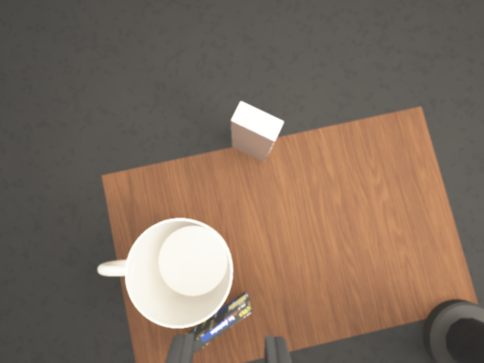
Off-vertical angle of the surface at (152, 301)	2 deg
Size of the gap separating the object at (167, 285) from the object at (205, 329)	0.8in
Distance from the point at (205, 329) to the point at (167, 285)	3.2in
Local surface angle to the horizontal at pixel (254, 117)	0 deg
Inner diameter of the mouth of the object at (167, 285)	3.8in
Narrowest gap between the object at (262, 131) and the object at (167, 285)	4.0in
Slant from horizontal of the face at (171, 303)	86 deg
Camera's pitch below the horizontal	83 deg
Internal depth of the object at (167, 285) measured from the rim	4.4in
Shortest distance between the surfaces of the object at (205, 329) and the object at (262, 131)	6.4in
